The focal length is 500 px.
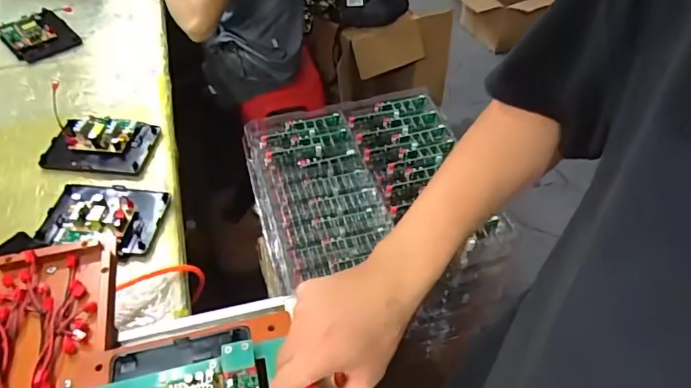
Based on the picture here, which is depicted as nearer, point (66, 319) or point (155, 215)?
point (66, 319)

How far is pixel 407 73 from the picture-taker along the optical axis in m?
1.594

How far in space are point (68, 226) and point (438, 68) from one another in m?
1.221

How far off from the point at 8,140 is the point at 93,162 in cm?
19.4

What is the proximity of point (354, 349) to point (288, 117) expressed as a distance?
62.0cm

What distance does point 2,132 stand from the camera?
93.8cm

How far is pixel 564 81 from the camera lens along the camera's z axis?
0.370 meters

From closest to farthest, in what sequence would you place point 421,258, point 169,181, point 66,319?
point 421,258
point 66,319
point 169,181

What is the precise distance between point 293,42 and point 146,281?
90.3 centimetres

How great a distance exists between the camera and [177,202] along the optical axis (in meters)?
0.853

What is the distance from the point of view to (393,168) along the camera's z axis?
855 millimetres

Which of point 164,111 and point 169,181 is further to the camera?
point 164,111

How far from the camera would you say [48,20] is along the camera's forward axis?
1.141 metres

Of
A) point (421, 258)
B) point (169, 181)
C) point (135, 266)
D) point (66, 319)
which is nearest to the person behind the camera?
point (421, 258)

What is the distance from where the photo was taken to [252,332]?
47.6cm

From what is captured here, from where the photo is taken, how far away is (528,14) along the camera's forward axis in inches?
82.89

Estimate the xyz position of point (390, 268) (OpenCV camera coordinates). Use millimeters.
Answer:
(37, 62, 409)

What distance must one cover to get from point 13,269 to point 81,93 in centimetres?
55.5

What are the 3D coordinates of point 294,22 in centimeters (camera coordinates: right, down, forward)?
(-14.6, -49.0, 141.5)

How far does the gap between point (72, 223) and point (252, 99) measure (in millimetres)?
794

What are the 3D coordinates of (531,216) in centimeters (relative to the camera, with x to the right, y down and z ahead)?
(28.0, 3.4, 74.7)

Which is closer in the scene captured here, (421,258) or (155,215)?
(421,258)

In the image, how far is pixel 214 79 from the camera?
1.449 m
